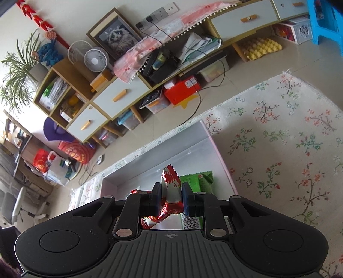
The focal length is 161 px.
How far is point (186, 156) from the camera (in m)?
0.292
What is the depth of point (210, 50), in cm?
76.6
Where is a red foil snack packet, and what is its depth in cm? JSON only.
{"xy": [170, 182], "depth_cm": 13.1}
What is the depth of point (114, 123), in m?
1.208
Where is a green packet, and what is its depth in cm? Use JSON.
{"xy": [198, 178], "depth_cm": 20.2}
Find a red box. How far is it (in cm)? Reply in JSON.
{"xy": [182, 89], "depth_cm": 97.7}
